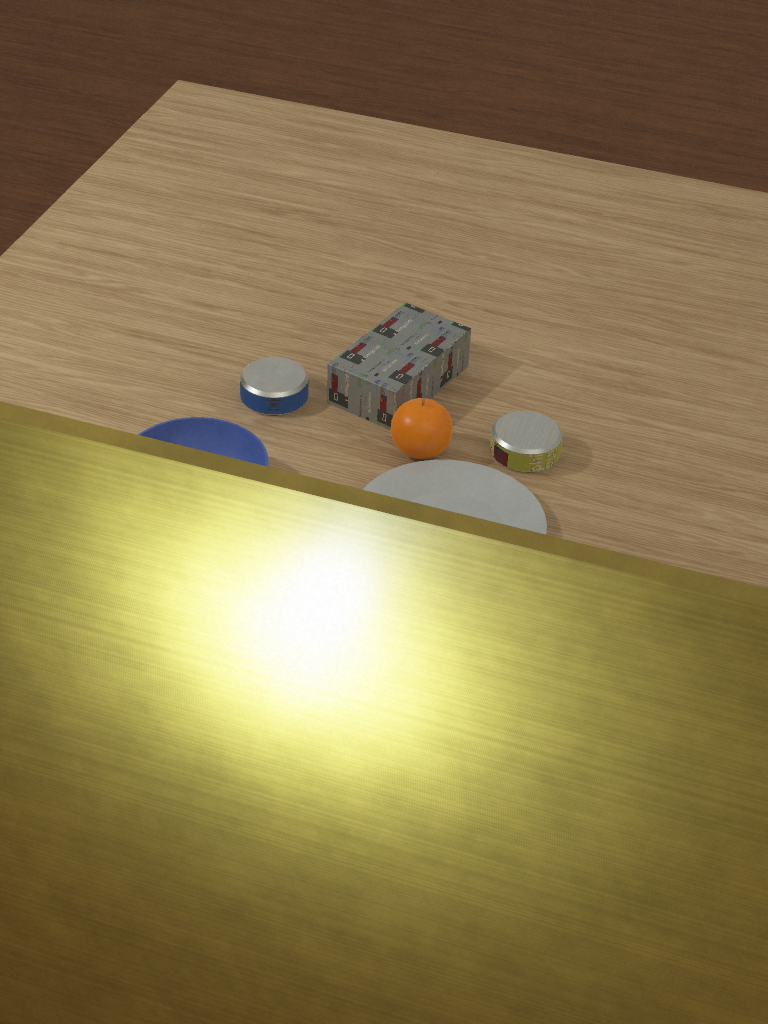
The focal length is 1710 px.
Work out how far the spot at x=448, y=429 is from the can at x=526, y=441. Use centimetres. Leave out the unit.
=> 9
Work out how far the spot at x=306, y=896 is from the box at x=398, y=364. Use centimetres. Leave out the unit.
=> 73
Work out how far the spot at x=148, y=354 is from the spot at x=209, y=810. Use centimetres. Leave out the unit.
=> 78
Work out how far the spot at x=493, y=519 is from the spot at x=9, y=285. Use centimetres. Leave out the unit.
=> 79
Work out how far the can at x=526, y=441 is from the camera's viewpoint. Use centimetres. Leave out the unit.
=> 203
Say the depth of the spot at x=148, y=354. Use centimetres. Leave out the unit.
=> 220
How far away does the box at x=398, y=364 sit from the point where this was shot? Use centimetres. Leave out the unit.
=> 210
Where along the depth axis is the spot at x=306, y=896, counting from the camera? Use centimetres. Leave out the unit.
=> 163
